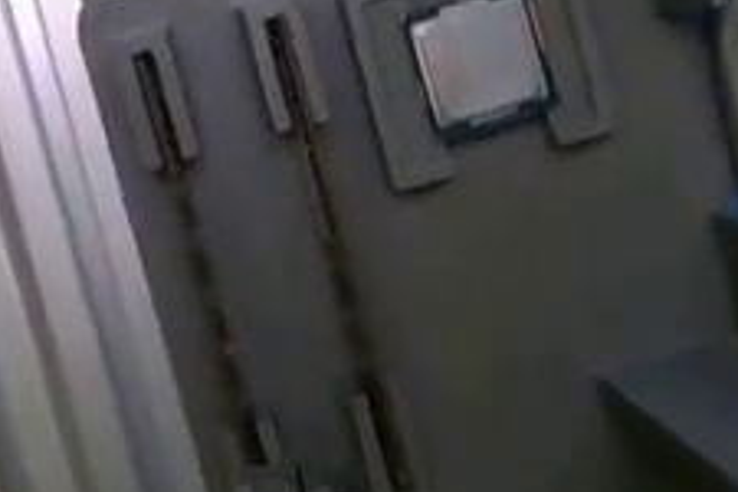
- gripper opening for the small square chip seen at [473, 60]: 34 mm
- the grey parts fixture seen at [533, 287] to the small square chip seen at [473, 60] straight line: 68 mm
